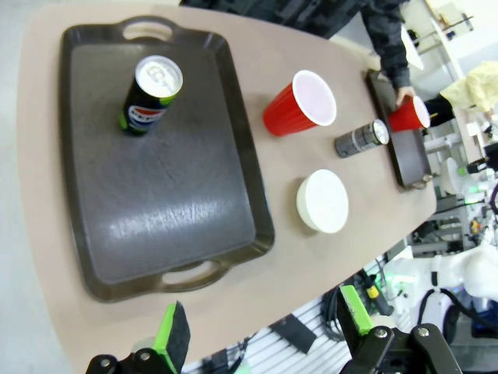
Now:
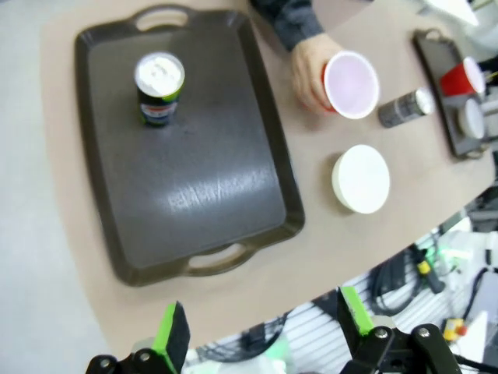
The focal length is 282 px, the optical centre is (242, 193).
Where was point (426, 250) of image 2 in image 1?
[375, 276]
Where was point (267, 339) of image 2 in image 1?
[229, 365]
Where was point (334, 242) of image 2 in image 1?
[298, 262]
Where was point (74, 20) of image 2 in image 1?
[63, 16]
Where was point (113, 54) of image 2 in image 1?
[97, 56]
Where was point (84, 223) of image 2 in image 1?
[51, 229]
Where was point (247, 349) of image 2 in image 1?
out of view
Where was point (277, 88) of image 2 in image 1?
[248, 113]
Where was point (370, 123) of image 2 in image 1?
[328, 153]
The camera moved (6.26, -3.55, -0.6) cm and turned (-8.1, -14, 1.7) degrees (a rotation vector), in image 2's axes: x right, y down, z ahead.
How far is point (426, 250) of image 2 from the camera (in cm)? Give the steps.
In image 1: (375, 276)
Lens distortion: too large to triangulate
Depth ~ 68.6 cm
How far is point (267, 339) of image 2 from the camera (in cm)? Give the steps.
In image 1: (229, 365)
Lens distortion: too large to triangulate
Depth ~ 54.6 cm
